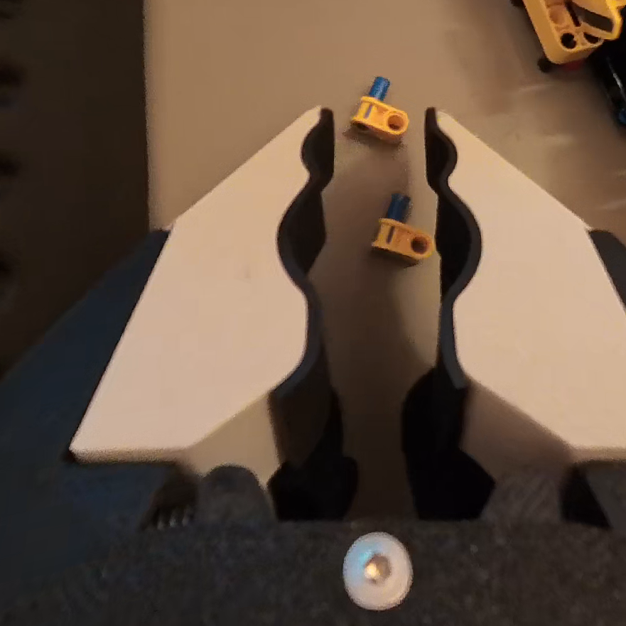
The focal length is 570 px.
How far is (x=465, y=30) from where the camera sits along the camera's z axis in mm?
156

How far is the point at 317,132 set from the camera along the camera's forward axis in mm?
117

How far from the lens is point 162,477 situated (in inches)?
2.73

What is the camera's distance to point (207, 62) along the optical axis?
15.2 centimetres

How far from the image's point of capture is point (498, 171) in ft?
0.334

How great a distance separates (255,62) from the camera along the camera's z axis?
0.152 meters

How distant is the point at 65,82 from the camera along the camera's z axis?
0.131m

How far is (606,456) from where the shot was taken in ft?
0.211
